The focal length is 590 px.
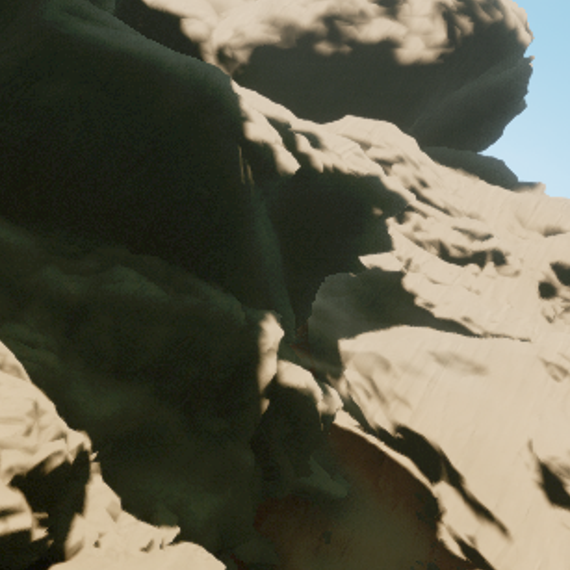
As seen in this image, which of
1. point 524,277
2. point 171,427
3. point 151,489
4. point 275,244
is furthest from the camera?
point 524,277

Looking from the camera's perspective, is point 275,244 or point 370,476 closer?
point 275,244

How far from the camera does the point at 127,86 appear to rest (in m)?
26.2

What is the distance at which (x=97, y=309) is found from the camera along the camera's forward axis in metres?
21.3

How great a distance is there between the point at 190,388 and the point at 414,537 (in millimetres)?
23761

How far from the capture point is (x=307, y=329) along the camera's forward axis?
2392 inches

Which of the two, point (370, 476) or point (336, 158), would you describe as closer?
point (336, 158)

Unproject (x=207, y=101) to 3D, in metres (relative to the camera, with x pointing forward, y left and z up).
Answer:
(29.71, 4.03, 9.26)

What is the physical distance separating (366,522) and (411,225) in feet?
111

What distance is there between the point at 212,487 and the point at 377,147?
176ft

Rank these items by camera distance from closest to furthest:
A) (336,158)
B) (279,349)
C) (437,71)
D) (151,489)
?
(151,489) → (279,349) → (336,158) → (437,71)

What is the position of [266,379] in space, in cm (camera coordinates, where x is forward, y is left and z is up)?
(2573, 91, -410)

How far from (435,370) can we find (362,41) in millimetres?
51021

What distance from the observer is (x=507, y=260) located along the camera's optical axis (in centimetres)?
5996

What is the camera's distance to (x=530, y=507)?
127 feet

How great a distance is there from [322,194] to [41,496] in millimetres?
28657

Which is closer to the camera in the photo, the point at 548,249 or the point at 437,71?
the point at 548,249

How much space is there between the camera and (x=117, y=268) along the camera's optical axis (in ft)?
78.7

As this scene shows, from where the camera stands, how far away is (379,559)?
36.2m

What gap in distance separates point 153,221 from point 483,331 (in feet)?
110

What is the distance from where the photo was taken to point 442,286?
5650 cm

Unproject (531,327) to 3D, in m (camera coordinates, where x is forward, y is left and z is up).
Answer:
(52.18, -20.40, -3.59)

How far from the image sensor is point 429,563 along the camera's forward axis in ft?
123
